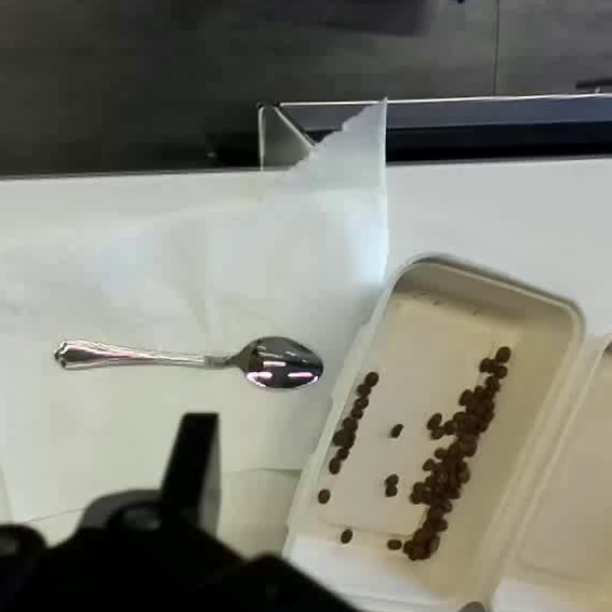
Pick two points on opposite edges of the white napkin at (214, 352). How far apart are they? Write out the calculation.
Real size ≈ 18.1 cm
Opposite edges: (163, 217), (258, 469)
Size in pixels = √((258 − 163)² + (469 − 217)²) = 269 px
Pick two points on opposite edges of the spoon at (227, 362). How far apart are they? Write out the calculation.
Real size ≈ 17.0 cm
Opposite edges: (58, 362), (322, 362)
Size in pixels = 322 − 58 = 264 px
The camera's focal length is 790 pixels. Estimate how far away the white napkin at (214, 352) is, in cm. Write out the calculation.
Distance = focal length × real size / size in pixels = 790 × 18.1 / 269 = 53.2 cm
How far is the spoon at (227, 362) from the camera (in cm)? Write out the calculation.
Distance = focal length × real size / size in pixels = 790 × 17.0 / 264 = 50.9 cm
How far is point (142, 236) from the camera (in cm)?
49.3
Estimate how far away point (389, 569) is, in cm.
56.3
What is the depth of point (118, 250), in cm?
49.3
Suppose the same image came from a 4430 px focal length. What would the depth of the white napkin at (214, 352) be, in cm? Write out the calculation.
Distance = focal length × real size / size in pixels = 4430 × 18.1 / 269 = 298.1 cm
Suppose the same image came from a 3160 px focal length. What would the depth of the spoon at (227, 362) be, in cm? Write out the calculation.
Distance = focal length × real size / size in pixels = 3160 × 17.0 / 264 = 203.5 cm
